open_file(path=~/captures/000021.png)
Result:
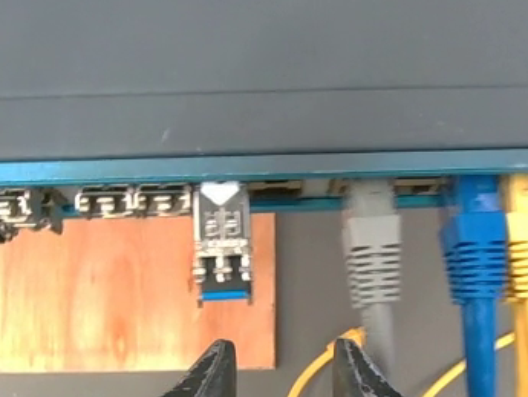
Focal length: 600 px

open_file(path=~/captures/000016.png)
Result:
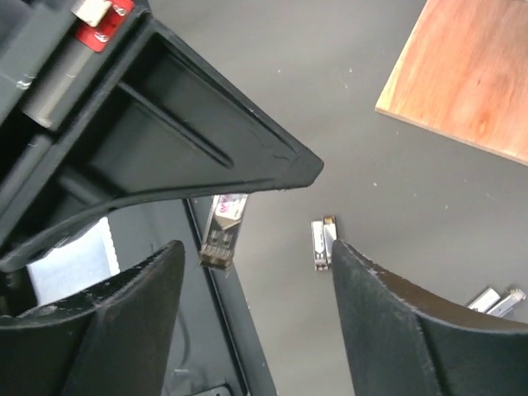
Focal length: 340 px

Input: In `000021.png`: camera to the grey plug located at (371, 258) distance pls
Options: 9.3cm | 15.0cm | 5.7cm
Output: 15.0cm
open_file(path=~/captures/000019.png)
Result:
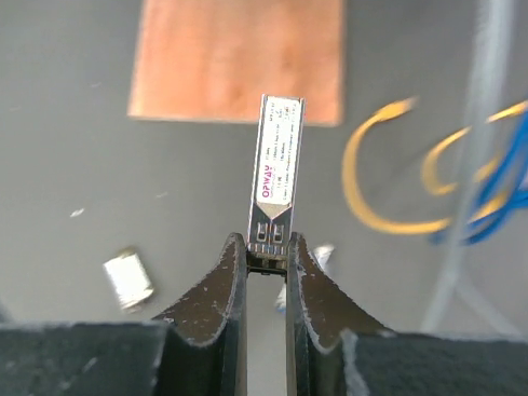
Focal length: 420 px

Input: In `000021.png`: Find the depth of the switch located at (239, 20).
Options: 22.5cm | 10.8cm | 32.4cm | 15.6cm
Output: 15.6cm
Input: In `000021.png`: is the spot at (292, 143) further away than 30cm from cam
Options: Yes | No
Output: No
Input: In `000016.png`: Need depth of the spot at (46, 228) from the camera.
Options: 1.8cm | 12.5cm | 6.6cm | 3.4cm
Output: 12.5cm
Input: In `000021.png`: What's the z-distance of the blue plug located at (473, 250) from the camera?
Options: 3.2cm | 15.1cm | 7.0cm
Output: 15.1cm
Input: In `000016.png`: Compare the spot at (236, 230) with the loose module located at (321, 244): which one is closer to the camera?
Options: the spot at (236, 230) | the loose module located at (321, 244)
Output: the spot at (236, 230)
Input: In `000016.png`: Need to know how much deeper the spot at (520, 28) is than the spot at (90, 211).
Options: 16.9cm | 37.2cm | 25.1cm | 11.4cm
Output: 25.1cm
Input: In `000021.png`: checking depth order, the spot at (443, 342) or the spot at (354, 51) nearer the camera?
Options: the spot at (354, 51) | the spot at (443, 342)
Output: the spot at (354, 51)
